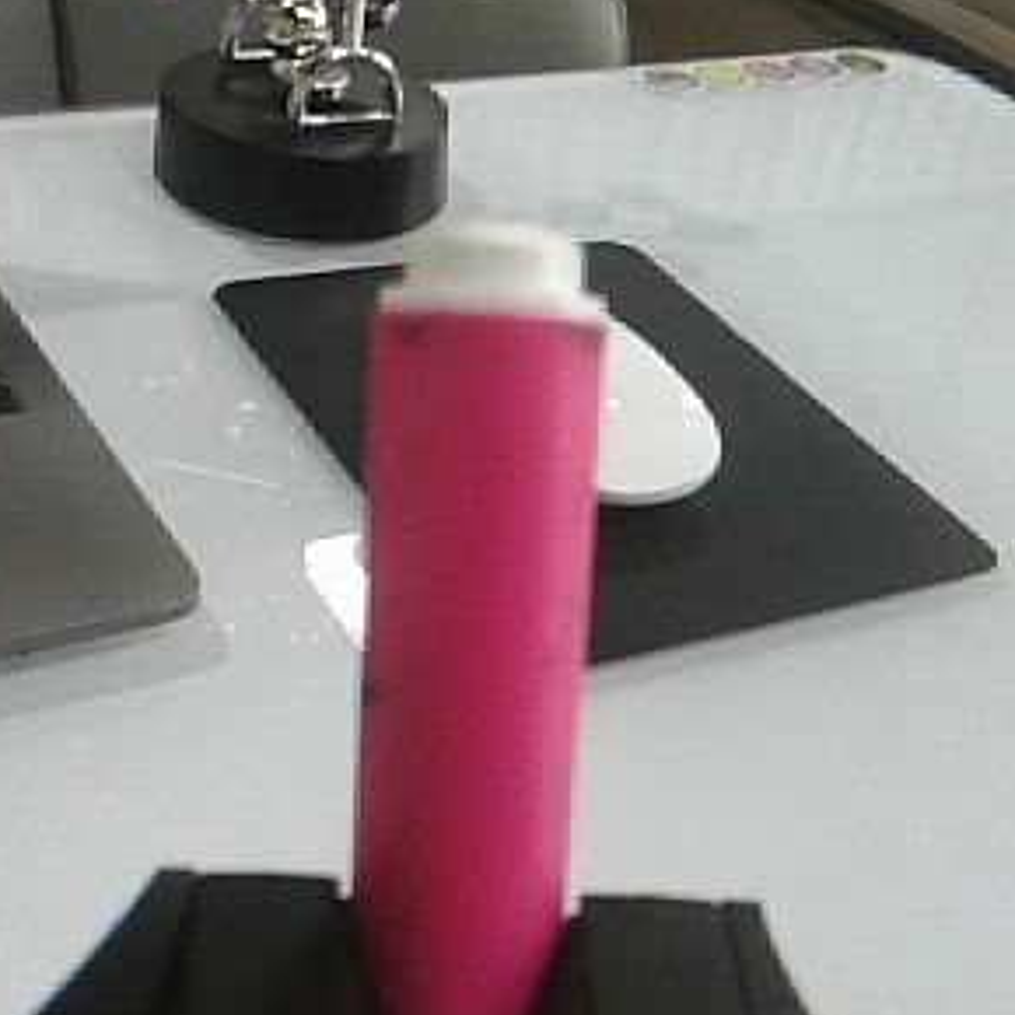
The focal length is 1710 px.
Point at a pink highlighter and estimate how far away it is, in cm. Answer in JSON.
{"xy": [495, 330], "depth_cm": 9.5}
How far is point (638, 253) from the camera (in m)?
0.621
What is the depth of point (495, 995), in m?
0.107
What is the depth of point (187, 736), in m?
0.387
